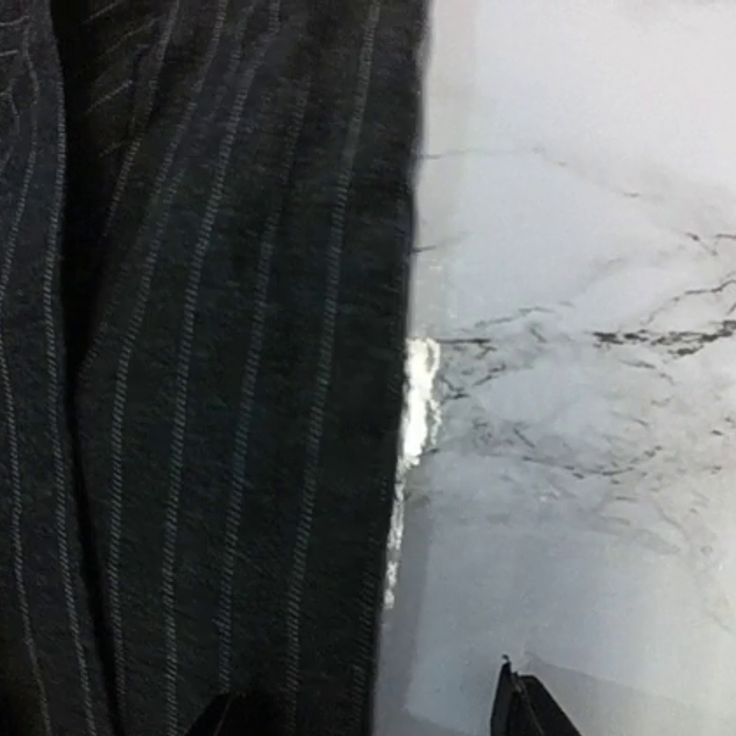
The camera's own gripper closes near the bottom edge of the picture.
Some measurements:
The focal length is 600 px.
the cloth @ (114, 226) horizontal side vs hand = Left
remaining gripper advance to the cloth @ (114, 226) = 5 cm
